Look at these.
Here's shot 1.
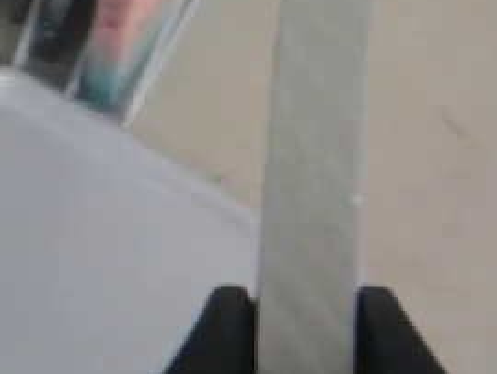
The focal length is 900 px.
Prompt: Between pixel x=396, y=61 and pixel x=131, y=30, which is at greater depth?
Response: pixel x=396, y=61

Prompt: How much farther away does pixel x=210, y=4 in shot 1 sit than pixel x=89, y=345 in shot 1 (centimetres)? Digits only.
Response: 7.7

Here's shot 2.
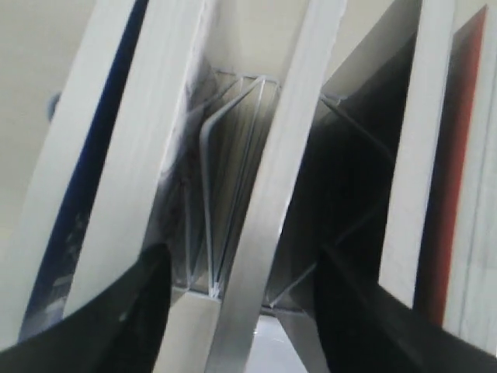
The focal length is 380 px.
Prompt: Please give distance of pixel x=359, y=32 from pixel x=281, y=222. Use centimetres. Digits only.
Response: 27.9

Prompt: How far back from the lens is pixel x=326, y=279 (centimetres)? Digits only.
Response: 10.7

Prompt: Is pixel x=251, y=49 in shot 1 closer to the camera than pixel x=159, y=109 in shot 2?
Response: No.

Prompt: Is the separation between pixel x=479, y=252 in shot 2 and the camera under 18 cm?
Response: Yes.

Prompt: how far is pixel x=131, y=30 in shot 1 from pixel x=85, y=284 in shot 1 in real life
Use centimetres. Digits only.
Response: 13.2

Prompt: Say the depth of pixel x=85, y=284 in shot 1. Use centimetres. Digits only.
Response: 46.8

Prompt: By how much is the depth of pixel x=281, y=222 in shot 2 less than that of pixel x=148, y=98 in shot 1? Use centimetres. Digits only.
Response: 40.1

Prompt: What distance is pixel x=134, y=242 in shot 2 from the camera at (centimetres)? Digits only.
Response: 10.6

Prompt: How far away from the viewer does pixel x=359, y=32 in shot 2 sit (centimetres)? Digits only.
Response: 33.6

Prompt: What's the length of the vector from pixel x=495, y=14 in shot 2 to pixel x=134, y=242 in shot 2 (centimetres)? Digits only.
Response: 12.7

